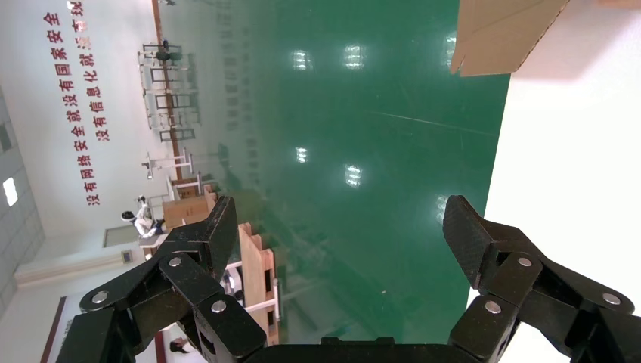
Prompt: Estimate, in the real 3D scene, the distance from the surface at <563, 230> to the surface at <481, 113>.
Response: 126 millimetres

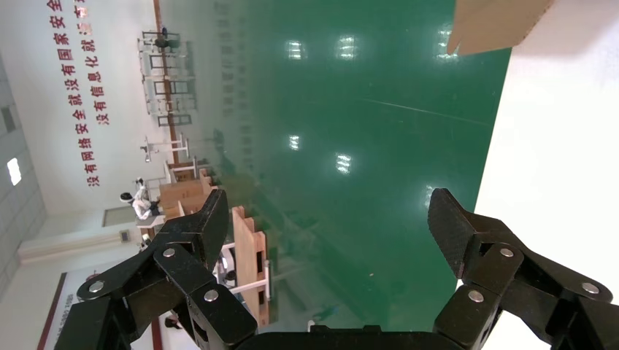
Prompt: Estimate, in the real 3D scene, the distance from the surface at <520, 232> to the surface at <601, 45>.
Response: 151 millimetres

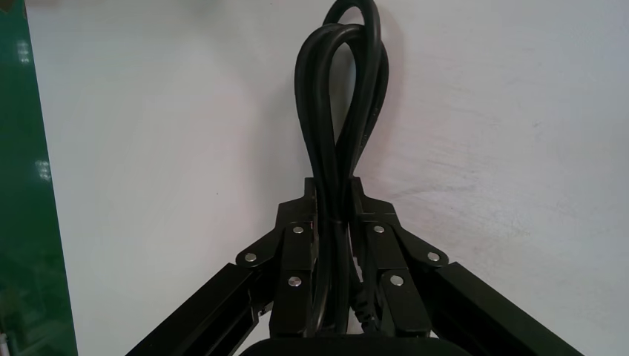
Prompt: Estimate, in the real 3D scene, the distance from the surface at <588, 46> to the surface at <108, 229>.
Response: 339 millimetres

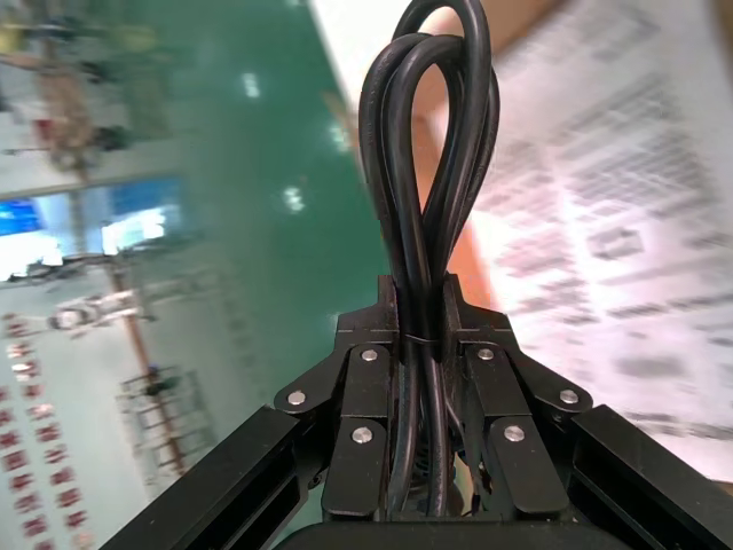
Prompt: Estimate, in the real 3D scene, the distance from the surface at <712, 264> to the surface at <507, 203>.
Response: 111 millimetres

